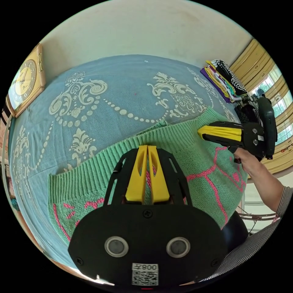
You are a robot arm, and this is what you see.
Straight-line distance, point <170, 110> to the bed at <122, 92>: 19.5 cm.
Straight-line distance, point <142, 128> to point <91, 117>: 16.9 cm.
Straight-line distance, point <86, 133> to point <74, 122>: 7.0 cm.
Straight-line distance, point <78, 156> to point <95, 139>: 6.8 cm.
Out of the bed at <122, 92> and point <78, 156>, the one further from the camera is the bed at <122, 92>.
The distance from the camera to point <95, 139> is 21.4 cm.
